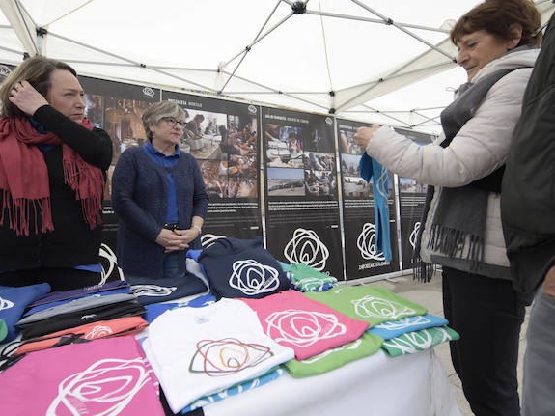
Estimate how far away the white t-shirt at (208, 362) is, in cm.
71.3
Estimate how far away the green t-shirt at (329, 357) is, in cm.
73.8
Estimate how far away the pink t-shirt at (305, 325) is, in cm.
85.3
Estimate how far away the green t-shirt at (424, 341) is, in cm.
86.6
